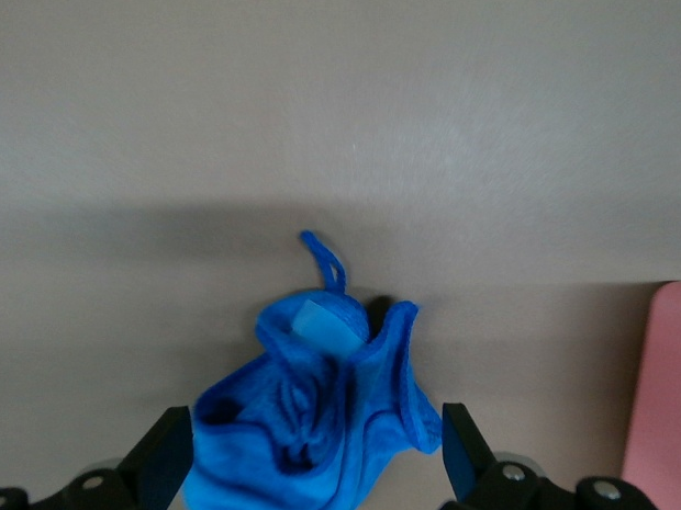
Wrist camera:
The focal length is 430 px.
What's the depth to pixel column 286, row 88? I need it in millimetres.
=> 204 mm
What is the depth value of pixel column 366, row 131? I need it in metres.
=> 0.21 m
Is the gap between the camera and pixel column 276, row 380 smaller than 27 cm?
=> Yes
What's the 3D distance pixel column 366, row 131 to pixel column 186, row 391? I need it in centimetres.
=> 16 cm
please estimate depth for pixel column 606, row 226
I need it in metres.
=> 0.21 m
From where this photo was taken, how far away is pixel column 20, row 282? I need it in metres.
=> 0.22 m
